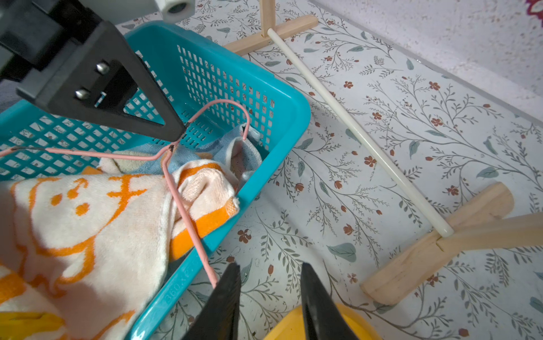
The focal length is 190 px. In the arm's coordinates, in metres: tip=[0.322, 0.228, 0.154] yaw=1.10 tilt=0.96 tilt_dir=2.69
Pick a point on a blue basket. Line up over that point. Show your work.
Blue basket: at (198, 72)
Where the gripper would land: (274, 276)
Error right in the picture ≈ -0.103 m
Error up in the picture ≈ 0.233 m
Picture right, in the arm's axes = (cos(yaw), sin(yaw)) = (cos(1.10), sin(1.10)) = (0.454, 0.891)
Picture up, in the arm's axes = (-sin(yaw), cos(yaw)) = (-0.891, 0.454)
Move = error right × picture right + error up × picture up = -0.103 × (0.454, 0.891) + 0.233 × (-0.891, 0.454) = (-0.254, 0.014) m
Goal = tip + move = (0.322, 0.228) + (-0.254, 0.014) = (0.068, 0.242) m
Distance to move = √((-0.254)² + 0.014²) = 0.254 m
Lined up before the move (within 0.02 m)? 0.254 ≥ 0.02, so no
